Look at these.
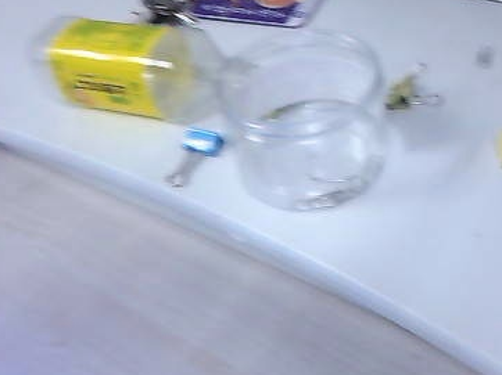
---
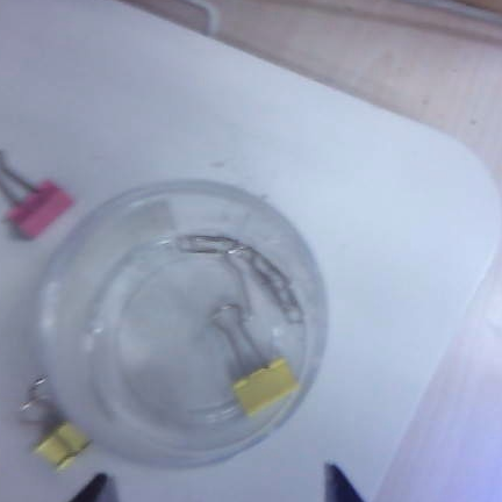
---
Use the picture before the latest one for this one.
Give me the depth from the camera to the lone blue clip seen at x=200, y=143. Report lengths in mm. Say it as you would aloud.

Four hundred thirty-two millimetres.

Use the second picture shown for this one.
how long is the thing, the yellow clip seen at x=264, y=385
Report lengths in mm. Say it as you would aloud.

Twenty-seven millimetres.

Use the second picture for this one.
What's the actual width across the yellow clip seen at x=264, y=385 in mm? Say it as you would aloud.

Fifteen millimetres.

